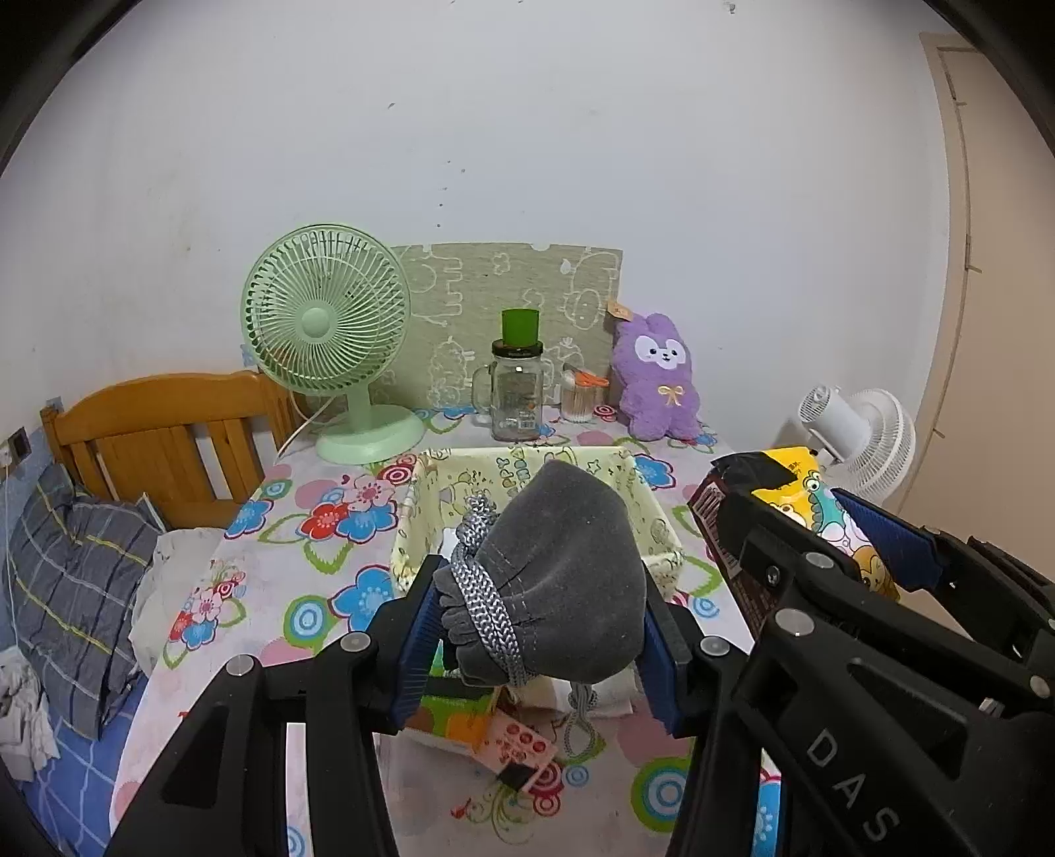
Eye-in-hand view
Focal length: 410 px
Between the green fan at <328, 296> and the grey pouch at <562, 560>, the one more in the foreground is the grey pouch.
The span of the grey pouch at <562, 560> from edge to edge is 4.9 cm.
